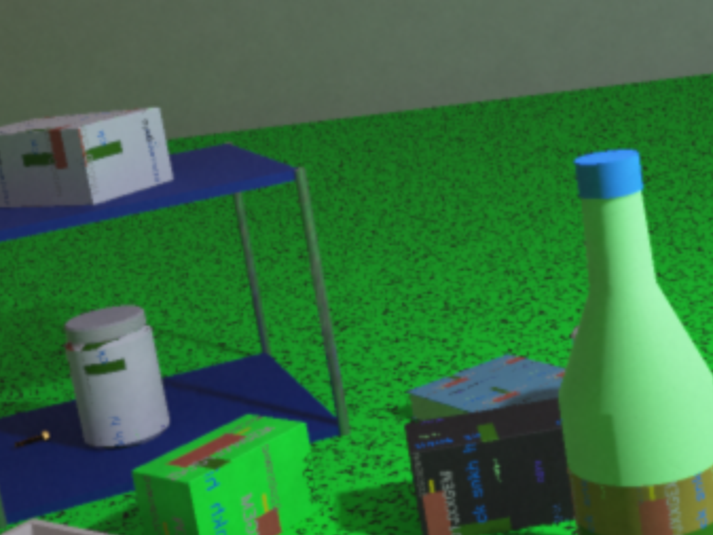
How far does the surface at column 419, row 459 lie from the point of view of this shot?
[1] 0.94 m
[2] 1.96 m
[3] 1.36 m
[4] 2.82 m
Answer: [1]
Farther one, the surface at column 646, row 407 or the surface at column 263, row 218?
[1] the surface at column 263, row 218
[2] the surface at column 646, row 407
Answer: [1]
What distance is the surface at column 627, row 383 from the camera at?
[1] 1.16 m
[2] 0.62 m
Answer: [2]
I want to know how far the surface at column 77, row 242 is from the camera.
[1] 1.13 m
[2] 1.66 m
[3] 0.77 m
[4] 2.45 m
Answer: [4]
Looking at this photo, would you say the surface at column 705, row 303 is nearer to the camera than the surface at column 394, row 423?
[1] Yes
[2] No
Answer: [2]
Estimate how far the surface at column 419, row 459 lies from the surface at column 394, row 423 in the physical scene.
[1] 0.27 m
[2] 0.07 m
[3] 0.14 m
Answer: [1]
How far are the surface at column 77, row 242 and the surface at column 646, row 407 from each other?
[1] 1.94 m
[2] 3.84 m
[3] 0.98 m
Answer: [1]
